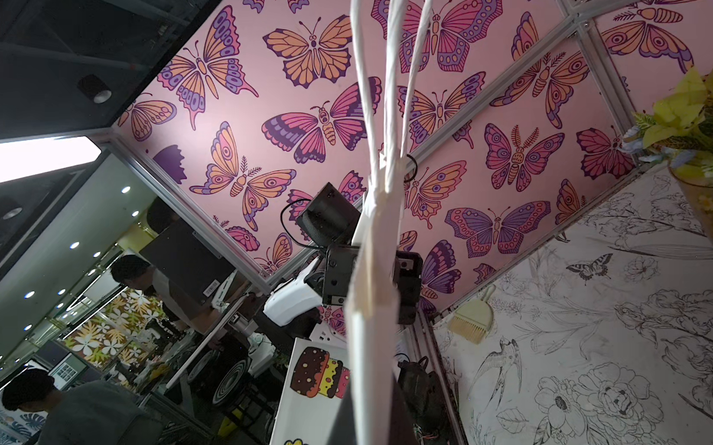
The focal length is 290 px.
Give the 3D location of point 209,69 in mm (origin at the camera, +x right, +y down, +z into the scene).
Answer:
(-349, -343, 704)

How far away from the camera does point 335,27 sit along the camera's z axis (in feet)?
2.193

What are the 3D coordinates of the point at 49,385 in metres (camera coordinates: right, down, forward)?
(-1.959, 0.974, 2.010)

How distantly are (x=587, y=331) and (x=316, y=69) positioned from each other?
77.8cm

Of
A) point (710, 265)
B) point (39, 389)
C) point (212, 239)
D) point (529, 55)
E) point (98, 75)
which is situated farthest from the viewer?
point (98, 75)

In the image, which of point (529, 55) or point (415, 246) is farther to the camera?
point (415, 246)

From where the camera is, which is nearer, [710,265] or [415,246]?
[710,265]

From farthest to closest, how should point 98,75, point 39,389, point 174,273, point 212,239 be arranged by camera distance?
point 98,75
point 39,389
point 174,273
point 212,239

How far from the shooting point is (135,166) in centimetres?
76.2

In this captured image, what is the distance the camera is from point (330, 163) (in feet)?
2.543

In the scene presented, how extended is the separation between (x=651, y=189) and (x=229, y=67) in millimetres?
1022

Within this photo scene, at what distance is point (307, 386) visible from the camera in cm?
44.0

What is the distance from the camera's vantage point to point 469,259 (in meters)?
0.861

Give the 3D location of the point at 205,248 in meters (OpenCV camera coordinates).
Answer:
(-0.474, 0.075, 0.952)

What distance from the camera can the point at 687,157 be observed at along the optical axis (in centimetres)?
41.0

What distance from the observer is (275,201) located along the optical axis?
0.814m

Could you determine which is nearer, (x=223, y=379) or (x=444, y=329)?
(x=444, y=329)

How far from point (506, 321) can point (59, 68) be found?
3184 millimetres

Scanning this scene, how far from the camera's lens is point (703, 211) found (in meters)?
0.442

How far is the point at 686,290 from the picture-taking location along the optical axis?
473 mm

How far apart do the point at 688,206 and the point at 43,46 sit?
329.1 cm

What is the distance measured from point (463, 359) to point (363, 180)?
19.04 inches

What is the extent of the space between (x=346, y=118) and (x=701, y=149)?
0.646 meters
